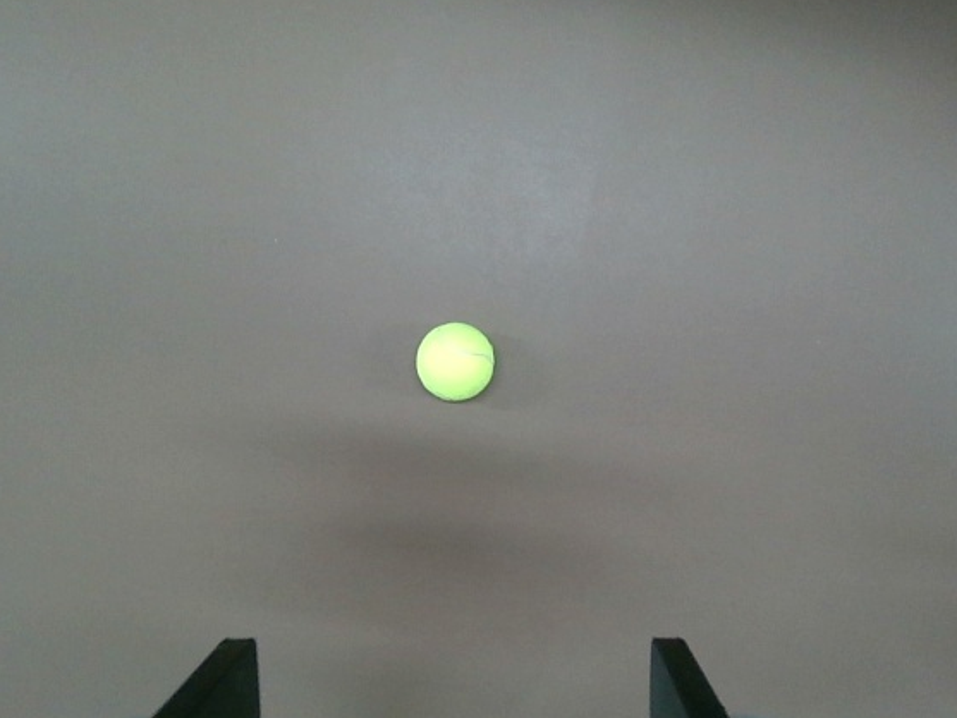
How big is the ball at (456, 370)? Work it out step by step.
Real size: about 6.8 cm
Opposite edges: (456, 322), (456, 402)
Size in pixels = 402 - 322 = 80 px
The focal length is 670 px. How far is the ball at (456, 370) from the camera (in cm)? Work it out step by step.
Distance = focal length * real size / size in pixels = 670 * 6.8 / 80 = 57.0 cm
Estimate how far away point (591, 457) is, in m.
0.614
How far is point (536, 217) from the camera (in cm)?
58.4
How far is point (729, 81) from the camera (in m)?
0.564
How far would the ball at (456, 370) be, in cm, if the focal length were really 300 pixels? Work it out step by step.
Distance = focal length * real size / size in pixels = 300 * 6.8 / 80 = 25.5 cm
